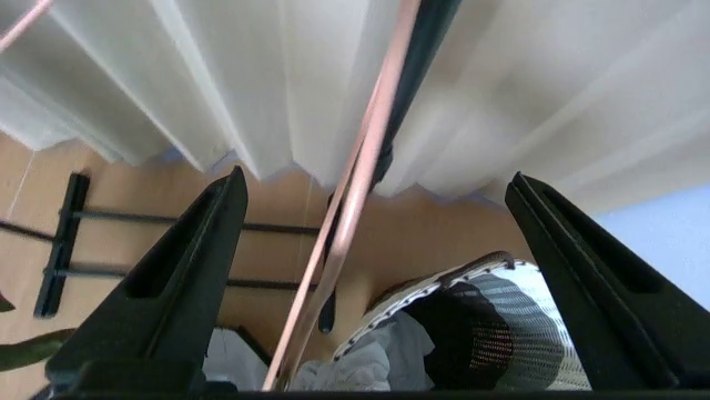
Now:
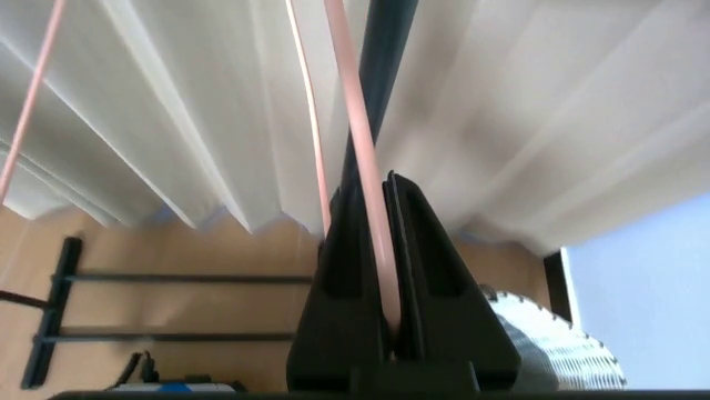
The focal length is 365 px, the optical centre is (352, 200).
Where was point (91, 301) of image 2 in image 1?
[99, 238]
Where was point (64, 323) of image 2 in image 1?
[73, 258]
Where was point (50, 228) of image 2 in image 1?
[56, 161]
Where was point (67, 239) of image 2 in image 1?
[73, 174]
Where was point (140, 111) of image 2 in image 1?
[145, 41]
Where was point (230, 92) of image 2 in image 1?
[245, 26]
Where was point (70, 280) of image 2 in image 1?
[78, 216]
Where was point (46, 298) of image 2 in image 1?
[54, 232]
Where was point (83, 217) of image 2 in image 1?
[89, 152]
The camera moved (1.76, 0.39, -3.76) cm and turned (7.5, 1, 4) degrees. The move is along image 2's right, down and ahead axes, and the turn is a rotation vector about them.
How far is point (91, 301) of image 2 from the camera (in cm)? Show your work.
In image 1: (99, 238)
Lens distortion: small
With the camera's turn undone = (99, 238) rotated by (-7.5, -1, -4) degrees = (88, 307)
Shift in y = 307 - 301 = 6 px, too small to triangulate
Depth ≈ 96.3 cm
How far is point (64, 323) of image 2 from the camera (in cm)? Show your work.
In image 1: (73, 258)
Lens distortion: small
With the camera's turn undone = (73, 258) rotated by (-7.5, -1, -4) degrees = (60, 330)
Shift in y = 330 - 323 = 7 px, too small to triangulate
Depth ≈ 93.8 cm
